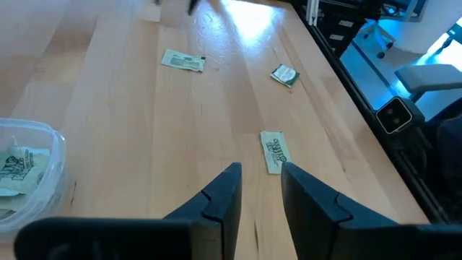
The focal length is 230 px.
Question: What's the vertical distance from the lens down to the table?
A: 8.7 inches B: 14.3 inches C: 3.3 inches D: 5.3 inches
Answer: A

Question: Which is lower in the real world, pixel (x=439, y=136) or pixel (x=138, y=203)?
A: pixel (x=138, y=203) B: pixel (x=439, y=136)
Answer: A

